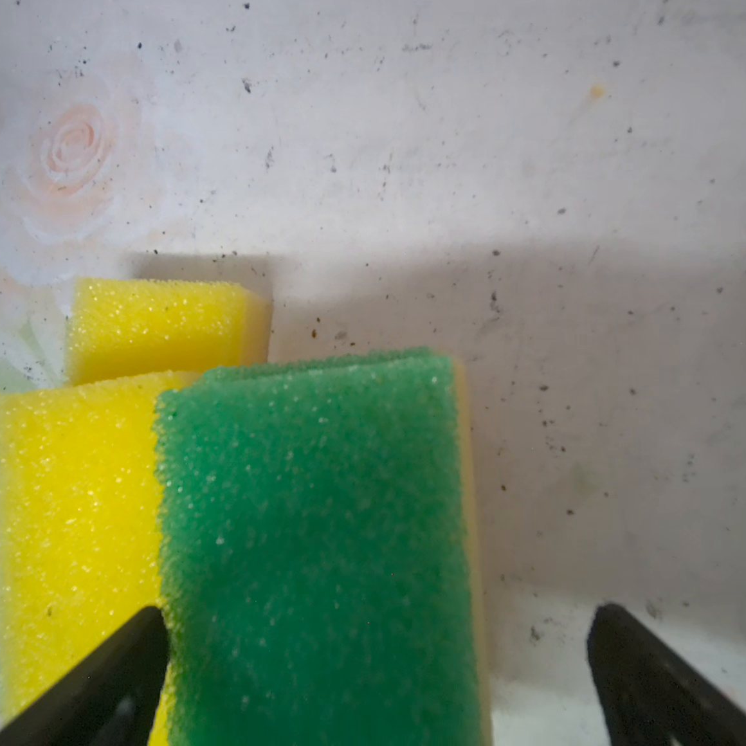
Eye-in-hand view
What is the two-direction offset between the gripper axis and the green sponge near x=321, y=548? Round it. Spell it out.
Left: one centimetre, up: two centimetres
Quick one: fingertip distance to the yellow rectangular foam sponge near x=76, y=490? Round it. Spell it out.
Ten centimetres
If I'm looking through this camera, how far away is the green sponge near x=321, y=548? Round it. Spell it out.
Nine centimetres
